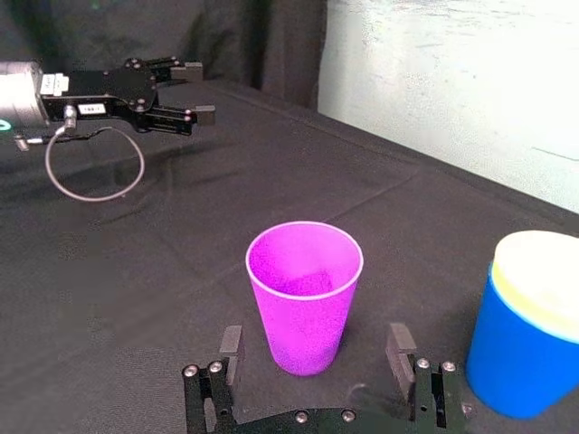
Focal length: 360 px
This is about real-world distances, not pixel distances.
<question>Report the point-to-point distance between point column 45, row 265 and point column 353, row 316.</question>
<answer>27 centimetres</answer>
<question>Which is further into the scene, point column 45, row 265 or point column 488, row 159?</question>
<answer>Point column 488, row 159</answer>
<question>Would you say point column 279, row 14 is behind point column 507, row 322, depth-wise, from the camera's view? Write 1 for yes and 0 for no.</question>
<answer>1</answer>
